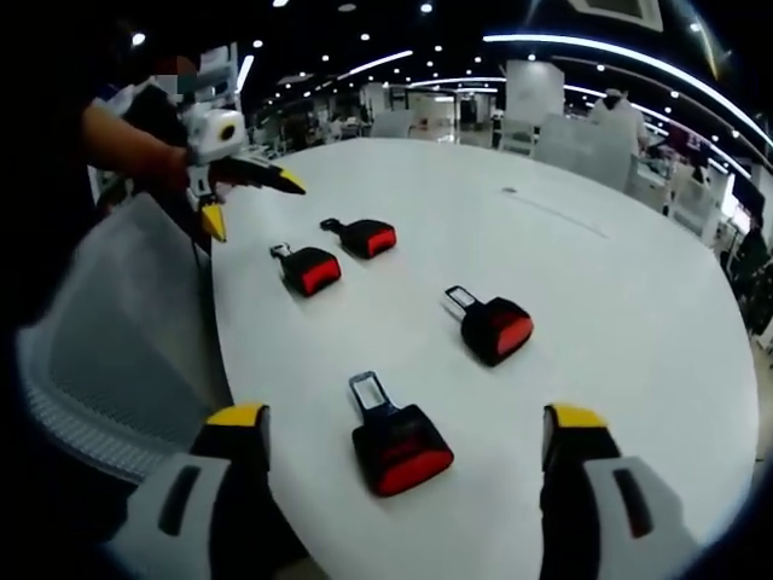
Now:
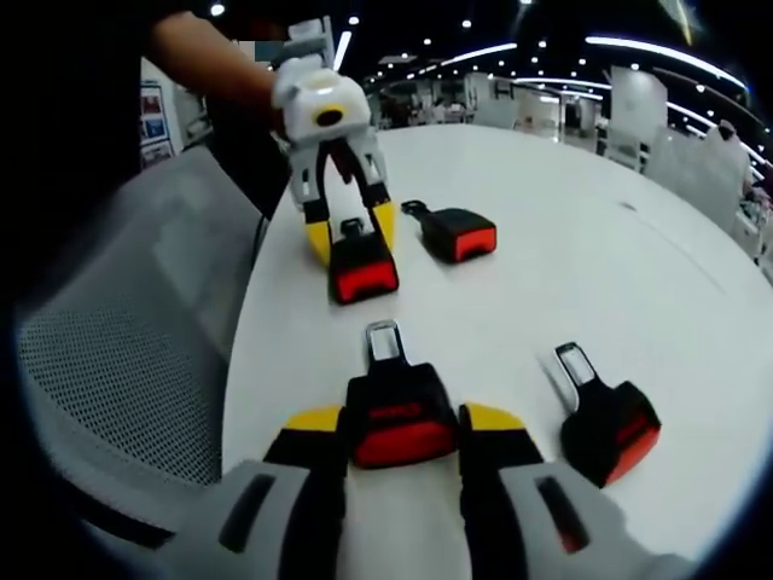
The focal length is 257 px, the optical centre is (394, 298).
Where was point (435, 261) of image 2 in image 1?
[354, 259]
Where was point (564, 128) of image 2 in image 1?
[460, 124]
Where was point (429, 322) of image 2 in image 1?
[360, 296]
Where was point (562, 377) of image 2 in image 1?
[453, 306]
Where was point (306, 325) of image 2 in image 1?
[276, 318]
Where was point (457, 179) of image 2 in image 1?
[360, 195]
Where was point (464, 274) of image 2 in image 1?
[377, 264]
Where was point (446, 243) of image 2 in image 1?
[361, 245]
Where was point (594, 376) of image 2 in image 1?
[474, 300]
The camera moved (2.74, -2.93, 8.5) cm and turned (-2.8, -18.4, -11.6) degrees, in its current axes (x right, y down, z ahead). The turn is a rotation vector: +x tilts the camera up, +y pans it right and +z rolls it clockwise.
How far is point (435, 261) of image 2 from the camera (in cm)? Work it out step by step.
Match in image 1: (354, 259)
Lens distortion: small
With the camera's turn undone = (354, 259) rotated by (2.8, 18.4, 11.6) degrees = (447, 247)
Parallax in y = 247 - 261 = -14 px
Pixels from centre = 247 - 298 = -51 px
Depth = (focal length * move down - pixels from centre * move ahead) / parallax = (257 * (-2.93) - (-51) * 8.5) / (-14) = (-753.01 - (-433.5)) / (-14) = -319.51 / (-14) = 22.8 cm
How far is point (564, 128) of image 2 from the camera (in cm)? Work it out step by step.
Match in image 1: (460, 124)
Lens distortion: too large to triangulate
Estimated depth: about 364.9 cm
